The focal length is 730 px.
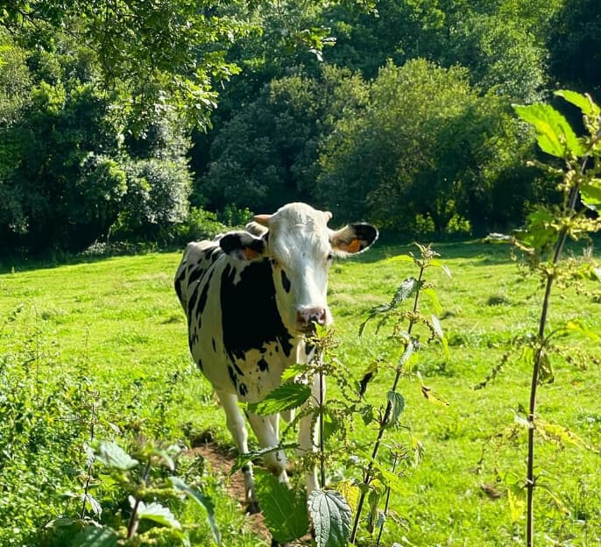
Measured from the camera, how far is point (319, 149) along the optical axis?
4347 cm

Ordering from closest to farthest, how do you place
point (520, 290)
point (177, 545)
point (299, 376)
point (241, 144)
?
point (299, 376) < point (177, 545) < point (520, 290) < point (241, 144)

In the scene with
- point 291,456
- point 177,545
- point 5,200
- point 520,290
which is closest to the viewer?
point 177,545

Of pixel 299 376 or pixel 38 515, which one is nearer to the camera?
pixel 299 376

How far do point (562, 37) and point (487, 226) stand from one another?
30.3 ft

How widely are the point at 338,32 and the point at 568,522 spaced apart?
5297 cm

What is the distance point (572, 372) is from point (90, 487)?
7.52 meters

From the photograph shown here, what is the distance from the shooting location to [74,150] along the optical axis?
33.0m

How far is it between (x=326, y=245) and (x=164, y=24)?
12.1 feet

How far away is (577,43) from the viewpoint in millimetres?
32188

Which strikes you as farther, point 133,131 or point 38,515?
point 133,131

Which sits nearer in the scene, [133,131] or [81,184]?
[133,131]

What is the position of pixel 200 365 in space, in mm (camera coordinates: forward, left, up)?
(6965, 953, -878)

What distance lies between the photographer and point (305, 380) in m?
2.55

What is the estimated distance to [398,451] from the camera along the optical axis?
301cm

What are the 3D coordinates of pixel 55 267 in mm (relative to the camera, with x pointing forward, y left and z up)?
(31297, 10450, 243)

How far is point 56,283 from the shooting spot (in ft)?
81.8

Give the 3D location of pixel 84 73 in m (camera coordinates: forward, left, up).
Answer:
(35.62, 10.49, 9.72)

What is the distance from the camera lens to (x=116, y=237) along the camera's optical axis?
3741cm

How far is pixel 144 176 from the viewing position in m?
35.5

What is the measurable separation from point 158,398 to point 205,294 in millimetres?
2000

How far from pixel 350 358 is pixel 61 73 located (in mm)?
28382

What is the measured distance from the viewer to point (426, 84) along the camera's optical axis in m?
35.4
